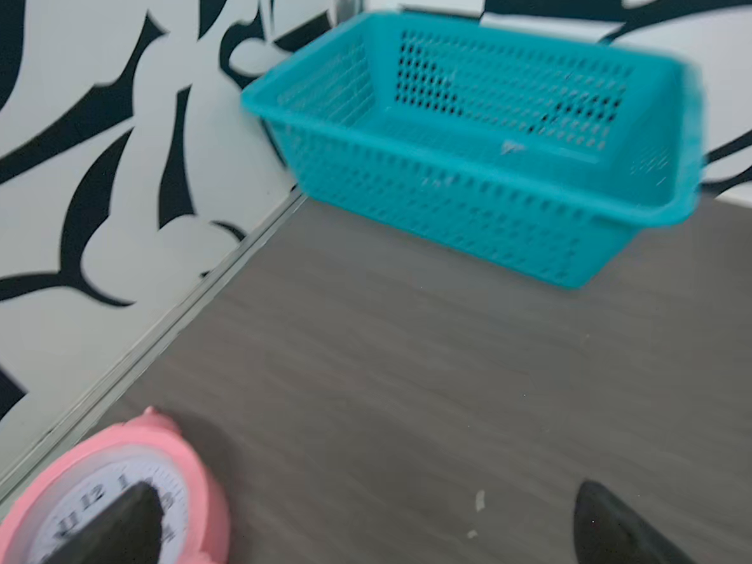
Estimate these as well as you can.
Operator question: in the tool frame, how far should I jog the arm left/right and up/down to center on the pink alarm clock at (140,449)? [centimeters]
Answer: left by 12 centimeters, then down by 10 centimeters
